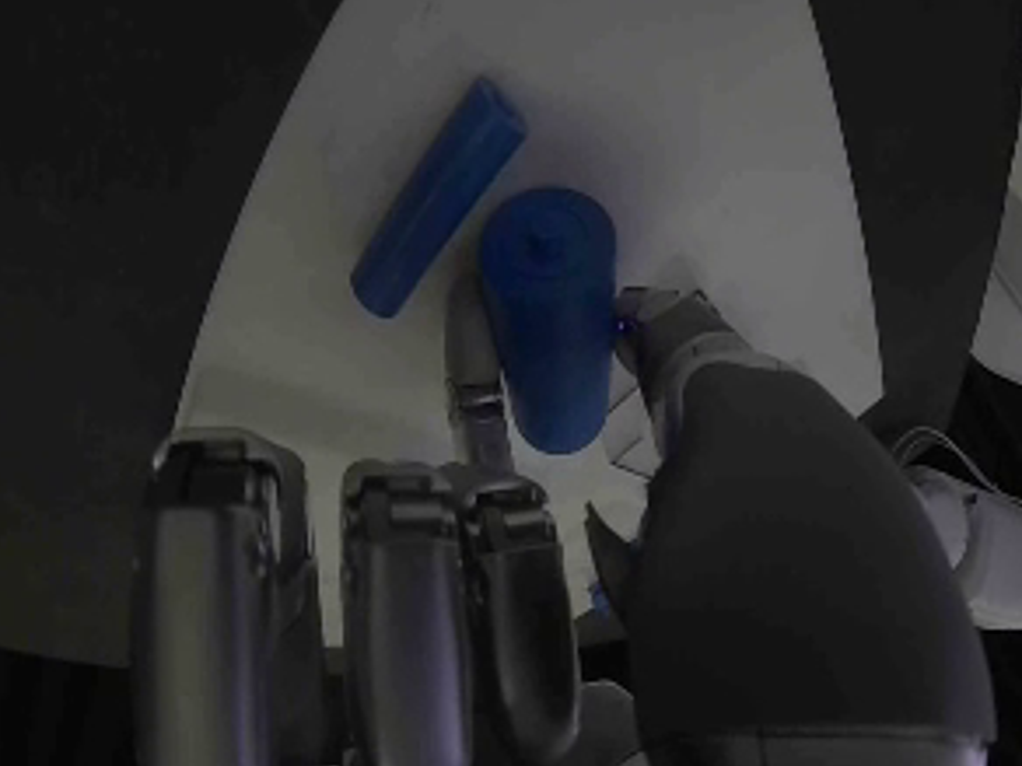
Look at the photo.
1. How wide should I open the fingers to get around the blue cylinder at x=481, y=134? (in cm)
Around 1.4 centimeters, I'd say.
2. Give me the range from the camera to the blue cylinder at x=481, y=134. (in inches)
3.4 inches or so.
